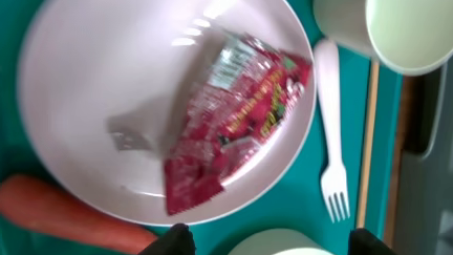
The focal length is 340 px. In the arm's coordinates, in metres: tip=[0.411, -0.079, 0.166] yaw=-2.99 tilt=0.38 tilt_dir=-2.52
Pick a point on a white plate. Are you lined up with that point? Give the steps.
White plate: at (122, 32)
Where the gripper would land: (198, 115)
Gap right in the picture: about -0.043 m
Gap up in the picture: about 0.052 m
Picture right, in the arm's axes = (cos(yaw), sin(yaw)) = (cos(-2.99), sin(-2.99)) = (-0.989, -0.151)
Picture up, in the arm's axes = (-sin(yaw), cos(yaw)) = (0.151, -0.989)
Move = gap right * picture right + gap up * picture up = -0.043 * (-0.989, -0.151) + 0.052 * (0.151, -0.989) = (0.050, -0.045) m
Target = tip + move = (0.411, -0.079) + (0.050, -0.045) = (0.461, -0.124) m
Distance to move = sqrt(0.050^2 + (-0.045)^2) = 0.067 m
Lined up (within 0.02 m)? 0.067 >= 0.02, so no
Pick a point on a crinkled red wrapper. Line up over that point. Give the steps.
Crinkled red wrapper: at (243, 102)
Where the gripper would land: (198, 115)
Gap right in the picture: about 0.028 m
Gap up in the picture: about 0.008 m
Picture right, in the arm's axes = (cos(yaw), sin(yaw)) = (cos(-2.99), sin(-2.99)) = (-0.989, -0.151)
Picture up, in the arm's axes = (-sin(yaw), cos(yaw)) = (0.151, -0.989)
Move = gap right * picture right + gap up * picture up = 0.028 * (-0.989, -0.151) + 0.008 * (0.151, -0.989) = (-0.026, -0.012) m
Target = tip + move = (0.411, -0.079) + (-0.026, -0.012) = (0.385, -0.091) m
Distance to move = sqrt((-0.026)^2 + (-0.012)^2) = 0.029 m
Lined up already (within 0.02 m)? 0.029 >= 0.02, so no
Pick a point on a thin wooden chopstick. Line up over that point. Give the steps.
Thin wooden chopstick: at (371, 104)
Where the gripper would land: (198, 115)
Gap right in the picture: about 0.149 m
Gap up in the picture: about -0.010 m (measured parallel to the ground, though from here the point appears above the landing spot)
Picture right, in the arm's axes = (cos(yaw), sin(yaw)) = (cos(-2.99), sin(-2.99)) = (-0.989, -0.151)
Picture up, in the arm's axes = (-sin(yaw), cos(yaw)) = (0.151, -0.989)
Move = gap right * picture right + gap up * picture up = 0.149 * (-0.989, -0.151) + (-0.010) * (0.151, -0.989) = (-0.149, -0.013) m
Target = tip + move = (0.411, -0.079) + (-0.149, -0.013) = (0.262, -0.092) m
Distance to move = sqrt((-0.149)^2 + (-0.013)^2) = 0.150 m
Lined up already (within 0.02 m)? 0.150 >= 0.02, so no
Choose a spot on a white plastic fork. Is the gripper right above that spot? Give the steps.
White plastic fork: at (335, 176)
Where the gripper would land: (198, 115)
Gap right in the picture: about 0.117 m
Gap up in the picture: about -0.073 m
Picture right, in the arm's axes = (cos(yaw), sin(yaw)) = (cos(-2.99), sin(-2.99)) = (-0.989, -0.151)
Picture up, in the arm's axes = (-sin(yaw), cos(yaw)) = (0.151, -0.989)
Move = gap right * picture right + gap up * picture up = 0.117 * (-0.989, -0.151) + (-0.073) * (0.151, -0.989) = (-0.127, 0.055) m
Target = tip + move = (0.411, -0.079) + (-0.127, 0.055) = (0.284, -0.024) m
Distance to move = sqrt((-0.127)^2 + 0.055^2) = 0.138 m
Lined up (within 0.02 m)? 0.138 >= 0.02, so no
